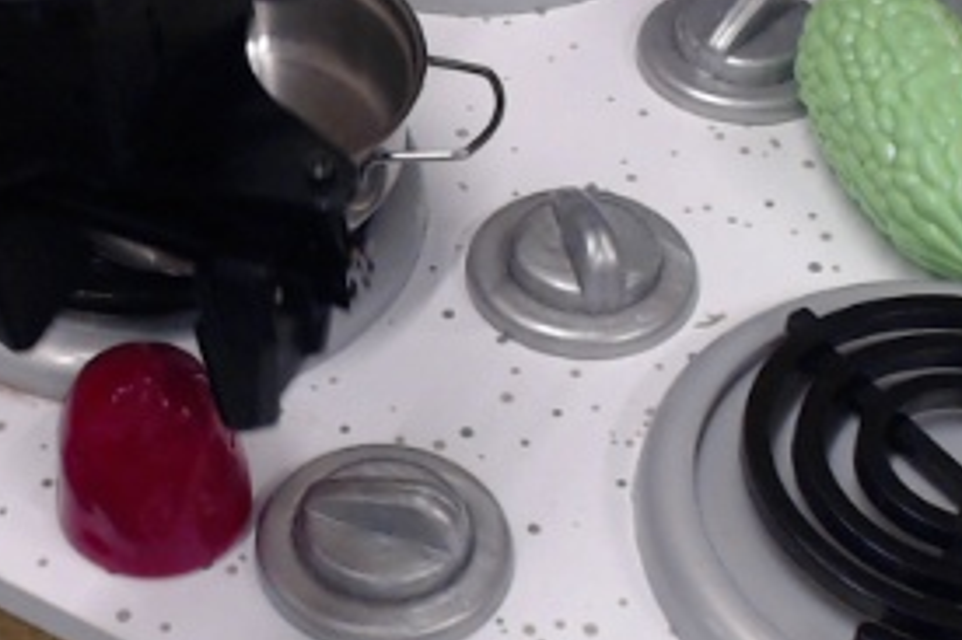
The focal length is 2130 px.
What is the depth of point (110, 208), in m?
0.385
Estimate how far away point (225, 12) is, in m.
0.377
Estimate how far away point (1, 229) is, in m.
0.407
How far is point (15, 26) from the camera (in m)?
0.348
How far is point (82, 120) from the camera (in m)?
0.358
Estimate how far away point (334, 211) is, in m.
0.360
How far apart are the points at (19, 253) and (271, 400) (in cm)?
6.1
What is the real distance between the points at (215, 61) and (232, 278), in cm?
4.1
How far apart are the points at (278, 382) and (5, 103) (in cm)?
7.1
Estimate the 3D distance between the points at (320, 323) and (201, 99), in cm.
5.6
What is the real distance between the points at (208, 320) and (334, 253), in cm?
2.8
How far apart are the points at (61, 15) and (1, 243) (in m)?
0.079
